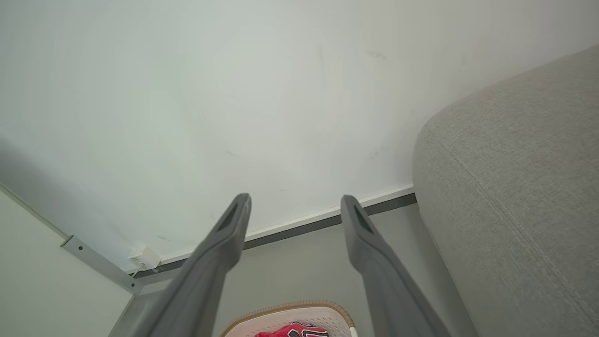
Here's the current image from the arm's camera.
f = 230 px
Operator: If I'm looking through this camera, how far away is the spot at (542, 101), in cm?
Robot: 26
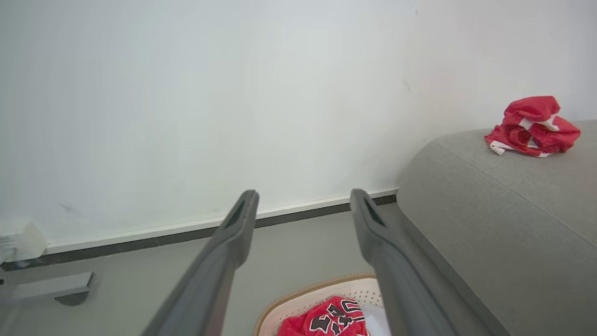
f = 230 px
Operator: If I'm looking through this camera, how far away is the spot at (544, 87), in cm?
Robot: 77
